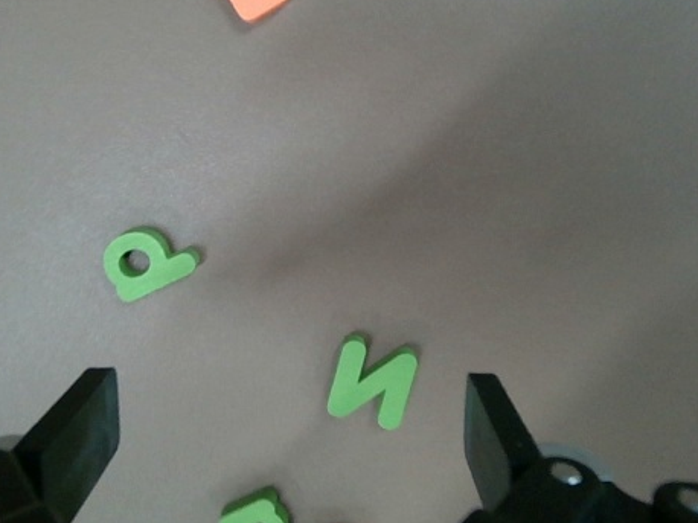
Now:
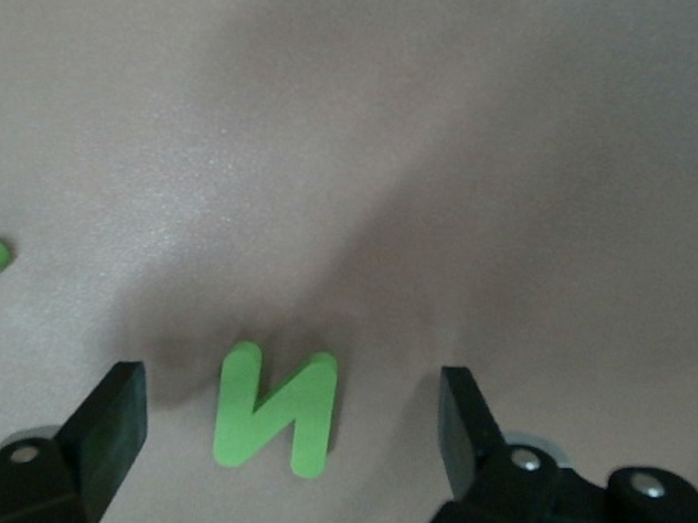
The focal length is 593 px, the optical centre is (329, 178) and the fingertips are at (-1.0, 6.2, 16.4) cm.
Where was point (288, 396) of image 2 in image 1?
[382, 373]
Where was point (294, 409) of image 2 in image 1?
[386, 382]
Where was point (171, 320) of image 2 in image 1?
[306, 315]
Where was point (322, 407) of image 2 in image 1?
[404, 383]
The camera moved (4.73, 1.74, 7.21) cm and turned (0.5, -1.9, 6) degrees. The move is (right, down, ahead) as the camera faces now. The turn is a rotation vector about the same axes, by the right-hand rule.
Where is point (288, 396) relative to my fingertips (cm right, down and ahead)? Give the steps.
Match in image 1: (382, 373)
Lens distortion: small
With the camera's turn undone = (382, 373) rotated by (-0.5, 1.9, -6) degrees = (423, 372)
Parallax in x = 423 − 288 = 135 px
Pixels from centre = 423 − 329 = 94 px
Depth = (focal length × move right − pixels from centre × move ahead) ÷ parallax = (593 × 4.73 − 94 × 7.21) ÷ 135 = (2804.89 − 677.74) ÷ 135 = 2127.15 ÷ 135 = 15.8 cm
Right of the camera = (x − centre x) × depth ÷ focal length = (288 − 329) × 15.8 ÷ 593 = -1.1 cm
Down from the camera = (y − centre y) × depth ÷ focal length = (396 − 178) × 15.8 ÷ 593 = 5.8 cm
Offset = (right, down, depth) − fingertips = (-1.1, 5.8, 15.8) − (-1.0, 6.2, 16.4) = (-0.1, -0.4, -0.6) cm
Between the fingers? yes
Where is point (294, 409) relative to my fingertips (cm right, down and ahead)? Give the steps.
Match in image 1: (386, 382)
Lens distortion: small
With the camera's turn undone = (386, 382) rotated by (-0.5, 1.9, -6) degrees = (428, 381)
Parallax in x = 428 − 294 = 134 px
Pixels from centre = 428 − 329 = 99 px
Depth = (focal length × move right − pixels from centre × move ahead) ÷ parallax = (593 × 4.73 − 99 × 7.21) ÷ 134 = (2804.89 − 713.79) ÷ 134 = 2091.1 ÷ 134 = 15.6 cm
Right of the camera = (x − centre x) × depth ÷ focal length = (294 − 329) × 15.6 ÷ 593 = -0.9 cm
Down from the camera = (y − centre y) × depth ÷ focal length = (409 − 178) × 15.6 ÷ 593 = 6.1 cm
Offset = (right, down, depth) − fingertips = (-0.9, 6.1, 15.6) − (-1.0, 6.2, 16.4) = (0.1, -0.1, -0.8) cm
Between the fingers? yes
